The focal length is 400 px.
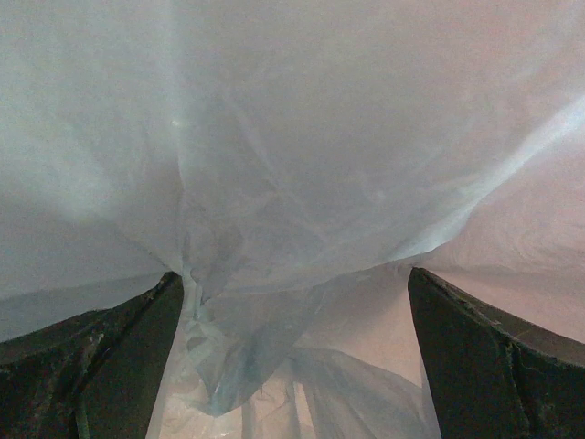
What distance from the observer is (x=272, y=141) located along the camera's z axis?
141 millimetres

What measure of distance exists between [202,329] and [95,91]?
0.095 m

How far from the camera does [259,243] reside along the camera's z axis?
0.155 metres

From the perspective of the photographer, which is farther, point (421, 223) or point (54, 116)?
point (421, 223)

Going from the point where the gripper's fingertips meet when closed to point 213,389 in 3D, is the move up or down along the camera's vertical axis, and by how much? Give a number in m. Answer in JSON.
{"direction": "down", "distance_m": 0.047}

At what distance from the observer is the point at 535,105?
0.146 metres

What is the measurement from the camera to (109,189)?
14.3 cm

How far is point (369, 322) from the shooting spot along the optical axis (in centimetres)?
16.2

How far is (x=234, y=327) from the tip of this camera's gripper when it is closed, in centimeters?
3.5

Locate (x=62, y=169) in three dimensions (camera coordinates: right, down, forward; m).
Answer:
(-0.079, -0.017, 0.137)

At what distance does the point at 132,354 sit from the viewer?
10.6 cm

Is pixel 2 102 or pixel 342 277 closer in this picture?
pixel 2 102

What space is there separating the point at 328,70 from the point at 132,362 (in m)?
0.107

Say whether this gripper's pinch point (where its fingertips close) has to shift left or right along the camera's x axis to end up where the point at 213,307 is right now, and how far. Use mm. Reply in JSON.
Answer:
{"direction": "left", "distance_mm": 33}

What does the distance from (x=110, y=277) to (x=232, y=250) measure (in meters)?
0.049

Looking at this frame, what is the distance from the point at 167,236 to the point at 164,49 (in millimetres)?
68

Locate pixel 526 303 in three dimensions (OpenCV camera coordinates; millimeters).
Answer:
(99, 35, 161)

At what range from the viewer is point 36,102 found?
0.128 metres

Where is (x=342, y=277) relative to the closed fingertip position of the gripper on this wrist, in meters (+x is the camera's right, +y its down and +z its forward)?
(0.019, 0.002, 0.010)

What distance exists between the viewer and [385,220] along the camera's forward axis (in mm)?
156

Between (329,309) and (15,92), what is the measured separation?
13.2 cm

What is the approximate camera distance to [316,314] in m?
0.161

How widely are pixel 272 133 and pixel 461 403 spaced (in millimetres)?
102

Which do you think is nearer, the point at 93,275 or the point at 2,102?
the point at 2,102

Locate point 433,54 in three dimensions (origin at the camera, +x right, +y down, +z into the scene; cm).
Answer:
(4.9, -5.7, 13.5)
